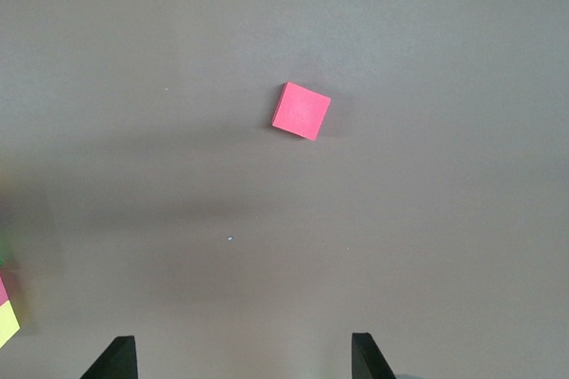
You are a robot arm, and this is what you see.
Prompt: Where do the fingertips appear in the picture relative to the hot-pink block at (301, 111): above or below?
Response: Below

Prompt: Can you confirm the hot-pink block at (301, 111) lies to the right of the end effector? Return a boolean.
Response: True

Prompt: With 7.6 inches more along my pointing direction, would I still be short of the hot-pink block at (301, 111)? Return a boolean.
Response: True

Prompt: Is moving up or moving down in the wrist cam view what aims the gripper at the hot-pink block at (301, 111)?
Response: Up

